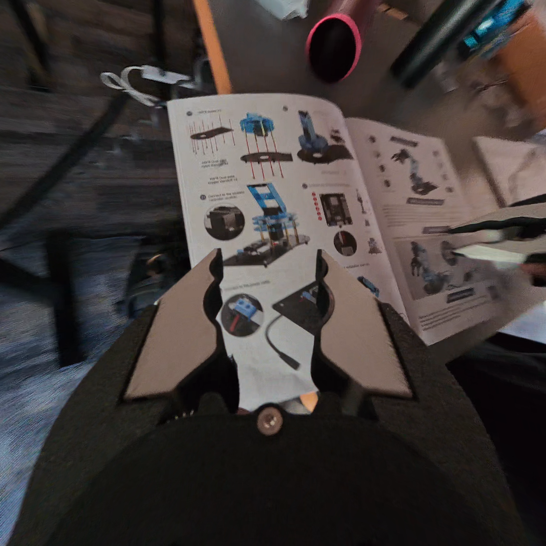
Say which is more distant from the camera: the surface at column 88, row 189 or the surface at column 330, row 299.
surface at column 88, row 189

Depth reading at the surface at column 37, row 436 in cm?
83.9

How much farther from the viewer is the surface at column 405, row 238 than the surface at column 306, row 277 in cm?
6.5

